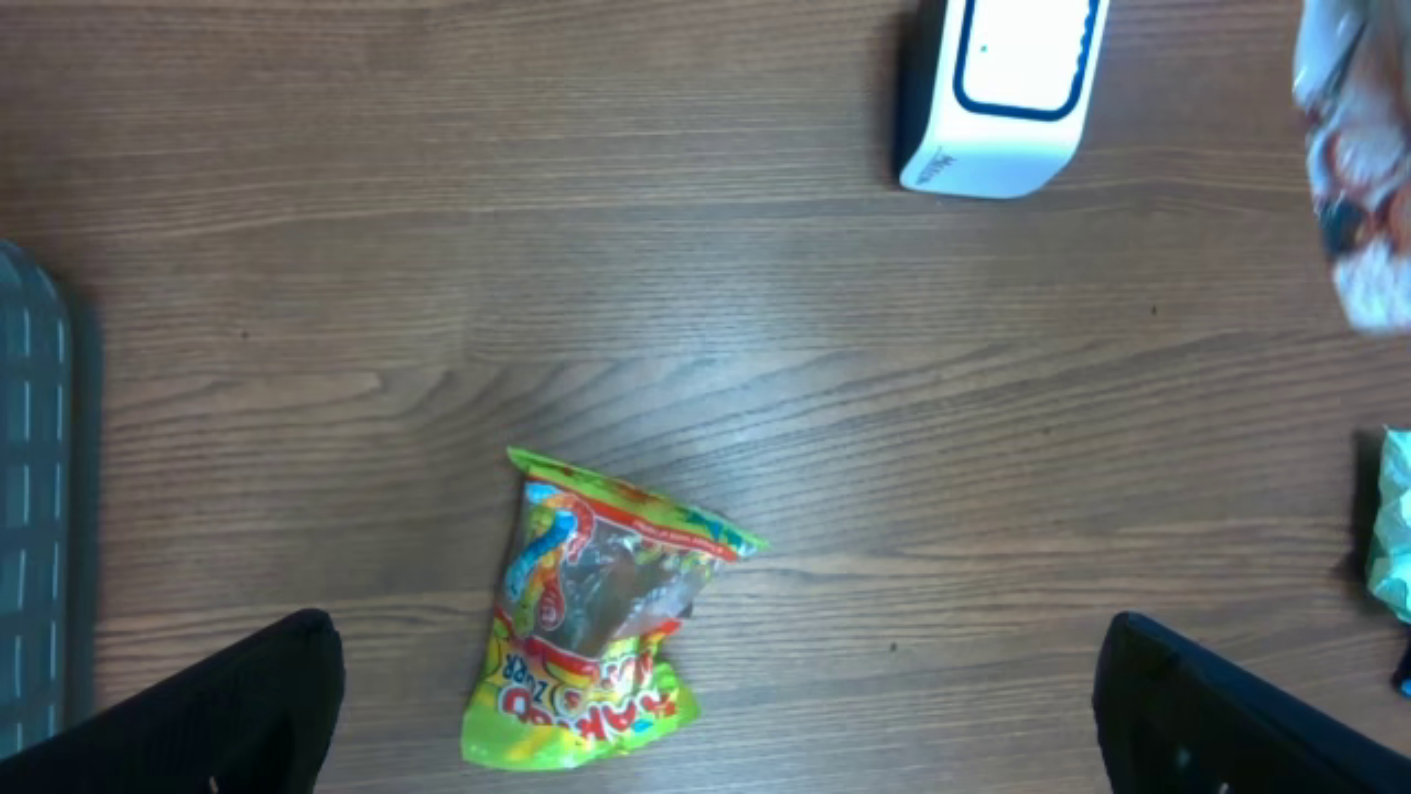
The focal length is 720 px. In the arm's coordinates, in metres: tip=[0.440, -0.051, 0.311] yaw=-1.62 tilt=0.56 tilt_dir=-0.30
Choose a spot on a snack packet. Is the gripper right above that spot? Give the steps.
Snack packet: pixel (620, 552)
Where the gripper would land: (626, 506)
Offset right in the picture ≈ -0.003 m
Offset up in the picture ≈ -0.022 m
Picture right, in the arm's axes = (cos(yaw), sin(yaw)) = (cos(-1.62), sin(-1.62)) = (-0.049, -0.999)
Picture up, in the arm's axes = (-sin(yaw), cos(yaw)) = (0.999, -0.049)
Move = offset right × picture right + offset up × picture up = -0.003 × (-0.049, -0.999) + (-0.022) × (0.999, -0.049) = (-0.022, 0.004) m
New position = tip + move = (0.440, -0.051) + (-0.022, 0.004) = (0.418, -0.047) m
Length of the move = √((-0.022)² + 0.004²) = 0.022 m
Lined up (within 0.02 m)? 0.022 ≥ 0.02, so no
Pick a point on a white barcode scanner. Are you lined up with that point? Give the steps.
White barcode scanner: pixel (997, 54)
Where the gripper would land: (626, 506)
Offset right in the picture ≈ 0.189 m
Offset up in the picture ≈ 0.240 m
Picture right, in the arm's axes = (cos(yaw), sin(yaw)) = (cos(-1.62), sin(-1.62)) = (-0.049, -0.999)
Picture up, in the arm's axes = (-sin(yaw), cos(yaw)) = (0.999, -0.049)
Move = offset right × picture right + offset up × picture up = 0.189 × (-0.049, -0.999) + 0.240 × (0.999, -0.049) = (0.230, -0.201) m
New position = tip + move = (0.440, -0.051) + (0.230, -0.201) = (0.670, -0.252) m
Length of the move = √(0.230² + (-0.201)²) = 0.305 m
Lined up (within 0.02 m)? 0.305 ≥ 0.02, so no
